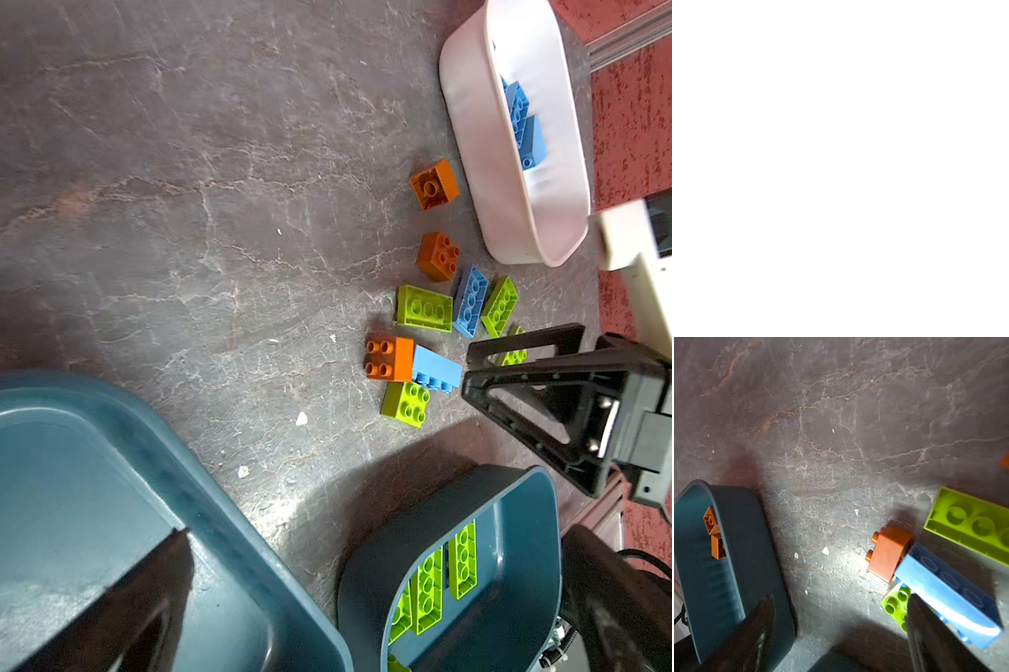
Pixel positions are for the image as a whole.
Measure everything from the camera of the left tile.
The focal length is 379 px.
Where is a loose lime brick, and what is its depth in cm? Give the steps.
Location: (406, 404)
Endpoints: (383, 394), (426, 408)
Apparent size = √((426 - 383)² + (408 - 394)²) = 45 px
Actual size ≈ 3.8 cm
Distance = focal length × actual size / apparent size = 379 × 3.8 / 45 = 32.0 cm
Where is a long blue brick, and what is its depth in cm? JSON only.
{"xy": [436, 372], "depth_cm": 31.6}
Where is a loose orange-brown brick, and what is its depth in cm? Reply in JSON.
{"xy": [389, 358], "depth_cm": 28.9}
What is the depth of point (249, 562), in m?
0.204
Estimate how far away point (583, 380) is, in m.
0.183
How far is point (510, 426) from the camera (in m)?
0.208
